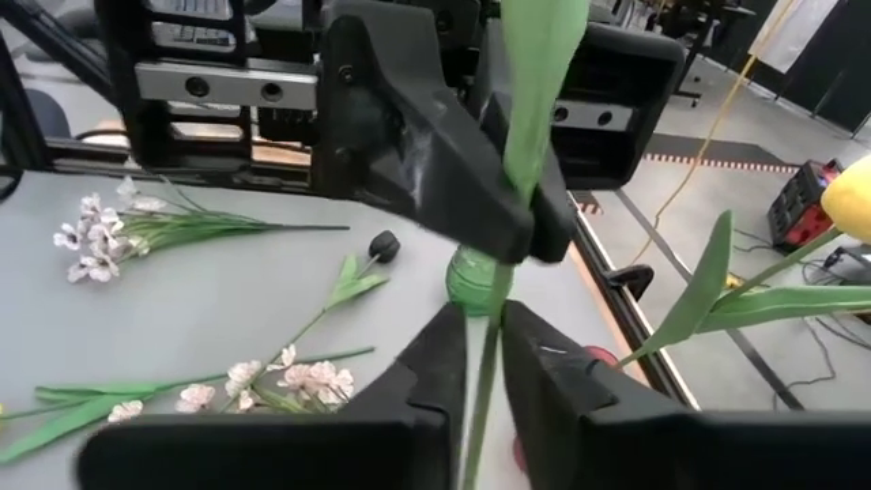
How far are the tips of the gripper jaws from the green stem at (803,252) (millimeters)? Roughly 191 mm.
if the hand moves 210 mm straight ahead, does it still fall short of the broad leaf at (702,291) No.
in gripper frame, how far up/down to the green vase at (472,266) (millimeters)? 130 mm down.
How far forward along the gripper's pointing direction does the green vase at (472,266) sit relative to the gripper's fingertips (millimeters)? 340 mm forward.
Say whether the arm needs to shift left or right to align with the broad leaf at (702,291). Right.
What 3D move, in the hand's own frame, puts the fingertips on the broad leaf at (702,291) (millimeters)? 133 mm right, then 52 mm down, then 120 mm forward.
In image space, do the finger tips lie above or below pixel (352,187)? Below.
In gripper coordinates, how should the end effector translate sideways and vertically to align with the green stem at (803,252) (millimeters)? 162 mm right, then 20 mm down.
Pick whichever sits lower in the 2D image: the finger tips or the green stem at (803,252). The finger tips.
